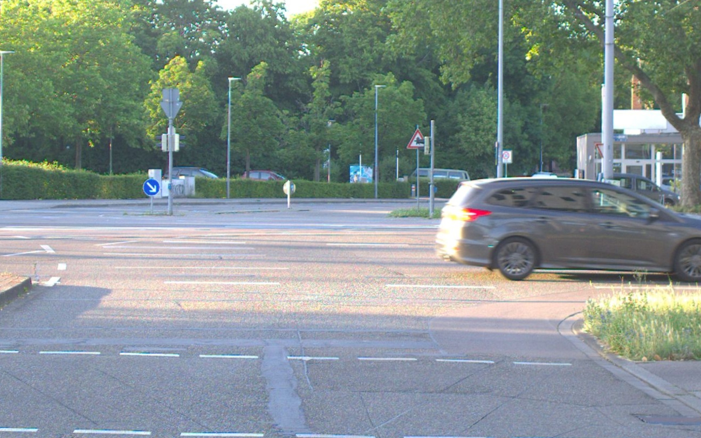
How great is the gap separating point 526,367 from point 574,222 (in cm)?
1080

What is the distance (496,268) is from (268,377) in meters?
12.3

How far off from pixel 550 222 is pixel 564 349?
923cm

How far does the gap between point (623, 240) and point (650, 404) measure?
43.0 ft

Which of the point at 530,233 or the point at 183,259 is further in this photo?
the point at 183,259

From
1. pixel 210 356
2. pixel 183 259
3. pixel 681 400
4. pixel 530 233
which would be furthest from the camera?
pixel 183 259

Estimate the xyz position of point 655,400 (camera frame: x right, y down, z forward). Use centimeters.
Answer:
(231, 136, 1408)

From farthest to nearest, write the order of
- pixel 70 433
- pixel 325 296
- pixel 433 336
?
pixel 325 296
pixel 433 336
pixel 70 433

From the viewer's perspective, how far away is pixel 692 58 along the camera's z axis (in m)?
63.4

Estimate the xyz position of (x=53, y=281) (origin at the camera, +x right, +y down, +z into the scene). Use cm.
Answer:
(-400, 84, 2483)

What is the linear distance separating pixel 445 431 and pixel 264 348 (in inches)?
191

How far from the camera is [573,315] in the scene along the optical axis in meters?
21.4

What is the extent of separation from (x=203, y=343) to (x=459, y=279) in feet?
33.3

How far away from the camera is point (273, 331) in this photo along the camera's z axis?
60.1ft

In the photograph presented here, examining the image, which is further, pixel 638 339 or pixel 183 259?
pixel 183 259

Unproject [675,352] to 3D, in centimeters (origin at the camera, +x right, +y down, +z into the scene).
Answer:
(291, 119, 1665)

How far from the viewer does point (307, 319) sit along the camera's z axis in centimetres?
1995

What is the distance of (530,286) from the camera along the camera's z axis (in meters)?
25.8

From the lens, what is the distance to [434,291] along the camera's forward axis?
2481 centimetres

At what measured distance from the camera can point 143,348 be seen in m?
16.4

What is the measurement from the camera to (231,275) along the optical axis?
26.5 metres

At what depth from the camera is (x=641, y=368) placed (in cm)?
1614
